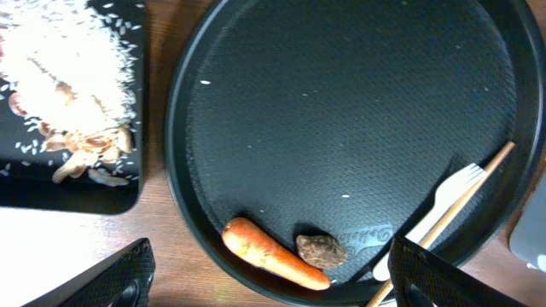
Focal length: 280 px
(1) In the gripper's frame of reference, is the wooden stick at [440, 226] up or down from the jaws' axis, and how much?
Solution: 0.130 m down.
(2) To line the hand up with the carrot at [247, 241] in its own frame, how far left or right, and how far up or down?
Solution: 0.024 m left / 0.113 m down.
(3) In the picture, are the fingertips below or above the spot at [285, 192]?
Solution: Below.
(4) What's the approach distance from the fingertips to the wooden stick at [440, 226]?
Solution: 0.164 m.
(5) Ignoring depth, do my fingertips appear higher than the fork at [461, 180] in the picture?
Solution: No.
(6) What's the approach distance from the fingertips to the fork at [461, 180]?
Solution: 0.177 m.
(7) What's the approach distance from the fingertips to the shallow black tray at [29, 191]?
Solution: 0.131 m.
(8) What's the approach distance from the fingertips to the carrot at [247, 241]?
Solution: 0.123 m.
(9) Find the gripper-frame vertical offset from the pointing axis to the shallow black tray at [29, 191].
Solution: 0.064 m down.
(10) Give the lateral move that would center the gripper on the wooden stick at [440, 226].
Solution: 0.182 m right.
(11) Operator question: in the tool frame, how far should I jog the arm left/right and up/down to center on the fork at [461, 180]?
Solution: 0.198 m right / 0.080 m down.
